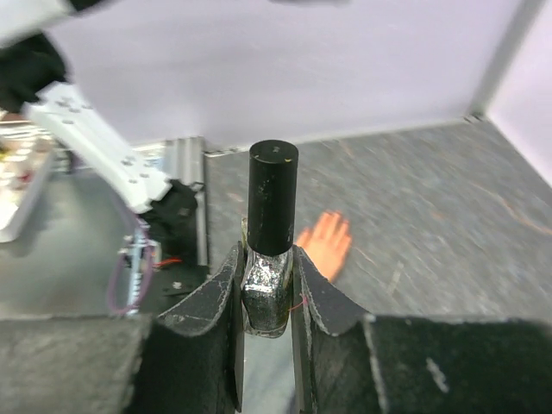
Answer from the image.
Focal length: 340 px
The small dark bottle at (272, 211) is at a depth of 101mm.
Between the spot at pixel (425, 149) and the small dark bottle at (272, 211), the distance is 769mm.
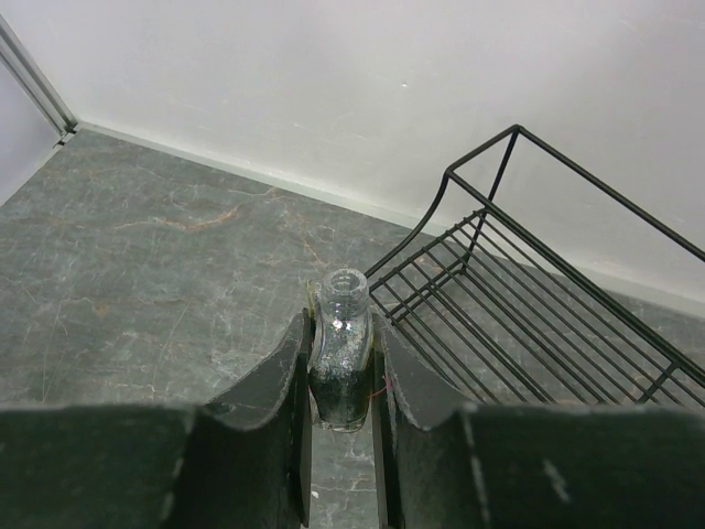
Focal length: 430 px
The bottle at (339, 369) is at a depth of 116mm.
Between the bottle at (339, 369) and the spot at pixel (582, 148), the distance is 436mm.
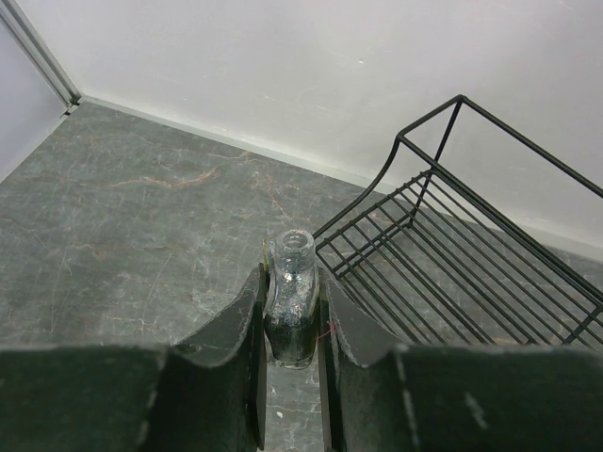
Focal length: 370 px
The spot at pixel (328, 141) is at a depth of 589mm.
Between the spot at pixel (594, 266) and the uncapped bottle at (287, 315), the distance is 579mm.
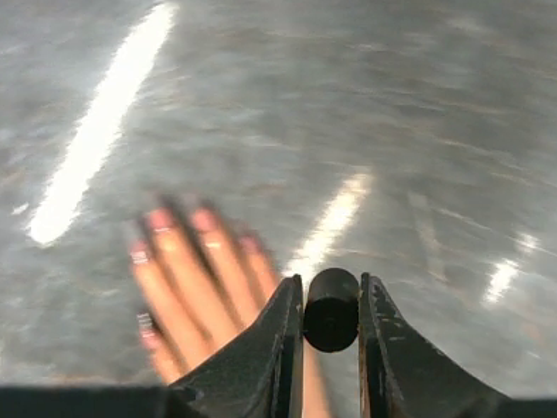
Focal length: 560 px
The spot at pixel (30, 335) is at a depth of 338mm.
Between the small black cap at (332, 308) and the spot at pixel (165, 136), the distance is 192mm.
